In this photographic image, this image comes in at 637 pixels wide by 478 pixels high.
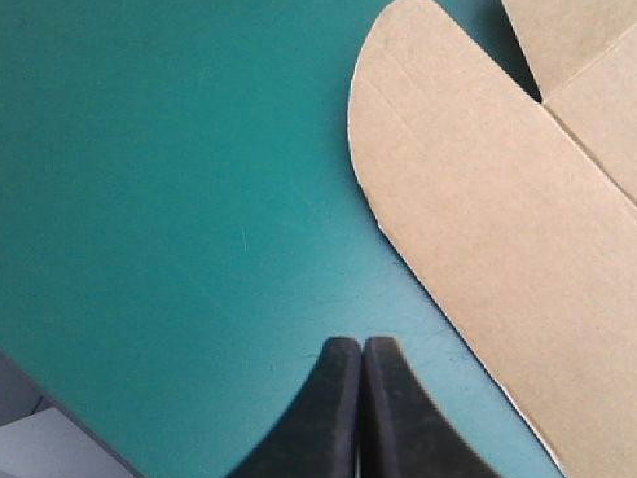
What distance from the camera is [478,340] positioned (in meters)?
0.30

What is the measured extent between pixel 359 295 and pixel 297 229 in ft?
0.16

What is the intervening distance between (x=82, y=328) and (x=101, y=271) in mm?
30

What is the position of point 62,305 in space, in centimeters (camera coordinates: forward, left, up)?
(33.7, 12.9, -3.3)

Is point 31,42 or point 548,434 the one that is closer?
point 548,434

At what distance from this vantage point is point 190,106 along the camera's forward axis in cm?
36.2

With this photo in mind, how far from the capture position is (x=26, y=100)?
37.5 cm

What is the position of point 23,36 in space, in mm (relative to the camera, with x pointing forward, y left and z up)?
(388, 174, 120)

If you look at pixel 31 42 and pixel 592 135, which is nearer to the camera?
pixel 592 135

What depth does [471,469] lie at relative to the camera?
0.08m

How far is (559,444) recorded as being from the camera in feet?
0.94

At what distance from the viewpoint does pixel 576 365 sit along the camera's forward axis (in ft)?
0.91

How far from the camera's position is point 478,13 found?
0.36 meters

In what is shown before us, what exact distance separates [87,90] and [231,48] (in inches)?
3.34

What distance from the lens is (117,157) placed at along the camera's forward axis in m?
0.36

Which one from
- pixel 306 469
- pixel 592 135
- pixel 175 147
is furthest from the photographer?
pixel 175 147

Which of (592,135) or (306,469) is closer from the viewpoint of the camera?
(306,469)

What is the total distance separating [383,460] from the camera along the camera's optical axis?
80mm

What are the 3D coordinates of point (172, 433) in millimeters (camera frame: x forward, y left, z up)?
(312, 68, -91)

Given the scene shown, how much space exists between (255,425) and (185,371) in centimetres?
4.4

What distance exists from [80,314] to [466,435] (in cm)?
19.9

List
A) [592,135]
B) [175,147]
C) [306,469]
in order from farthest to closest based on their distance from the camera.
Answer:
[175,147] > [592,135] > [306,469]

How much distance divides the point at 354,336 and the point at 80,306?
14.0cm
